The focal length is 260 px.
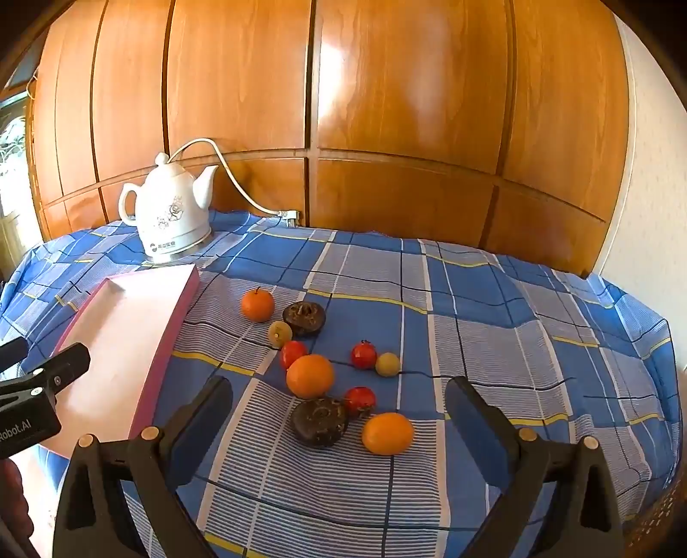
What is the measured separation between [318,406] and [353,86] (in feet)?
1.684

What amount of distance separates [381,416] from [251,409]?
108 millimetres

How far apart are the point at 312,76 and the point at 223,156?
0.264 meters

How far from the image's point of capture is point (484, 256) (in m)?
0.460

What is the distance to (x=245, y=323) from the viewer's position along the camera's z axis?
0.958ft

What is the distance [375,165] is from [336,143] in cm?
8.9

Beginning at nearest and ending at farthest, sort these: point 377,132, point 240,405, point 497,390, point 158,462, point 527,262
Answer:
point 158,462 < point 240,405 < point 497,390 < point 377,132 < point 527,262

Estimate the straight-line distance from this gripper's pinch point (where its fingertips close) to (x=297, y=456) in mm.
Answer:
101

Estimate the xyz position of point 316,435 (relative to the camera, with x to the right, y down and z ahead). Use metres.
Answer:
(-0.016, 0.101, 0.177)

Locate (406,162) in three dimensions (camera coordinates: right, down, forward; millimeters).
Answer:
(132, -265, 450)

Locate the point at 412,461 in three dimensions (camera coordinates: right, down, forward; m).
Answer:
(0.059, 0.128, 0.175)

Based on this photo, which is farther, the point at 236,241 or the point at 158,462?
the point at 236,241

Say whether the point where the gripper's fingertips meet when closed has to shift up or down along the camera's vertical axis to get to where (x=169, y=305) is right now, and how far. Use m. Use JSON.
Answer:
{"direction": "up", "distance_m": 0.029}

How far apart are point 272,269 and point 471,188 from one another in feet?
1.362

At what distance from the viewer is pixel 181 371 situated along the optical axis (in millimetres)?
230

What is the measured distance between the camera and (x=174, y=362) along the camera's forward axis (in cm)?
23.8

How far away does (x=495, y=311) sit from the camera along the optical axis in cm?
34.2

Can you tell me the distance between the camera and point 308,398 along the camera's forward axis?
211mm

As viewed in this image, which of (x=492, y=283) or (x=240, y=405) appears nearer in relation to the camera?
(x=240, y=405)

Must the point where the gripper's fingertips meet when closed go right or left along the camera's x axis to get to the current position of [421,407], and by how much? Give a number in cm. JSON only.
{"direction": "right", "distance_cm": 7.5}

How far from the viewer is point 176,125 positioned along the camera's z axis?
442mm

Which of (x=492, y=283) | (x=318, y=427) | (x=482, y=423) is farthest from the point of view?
(x=492, y=283)

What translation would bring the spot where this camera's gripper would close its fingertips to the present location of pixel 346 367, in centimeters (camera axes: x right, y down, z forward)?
(0.7, 3.2, 13.0)

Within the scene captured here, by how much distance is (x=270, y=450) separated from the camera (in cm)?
17.6

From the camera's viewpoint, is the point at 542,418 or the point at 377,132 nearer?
the point at 542,418

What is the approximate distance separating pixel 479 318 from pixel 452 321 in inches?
1.82

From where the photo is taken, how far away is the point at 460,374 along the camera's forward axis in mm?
252
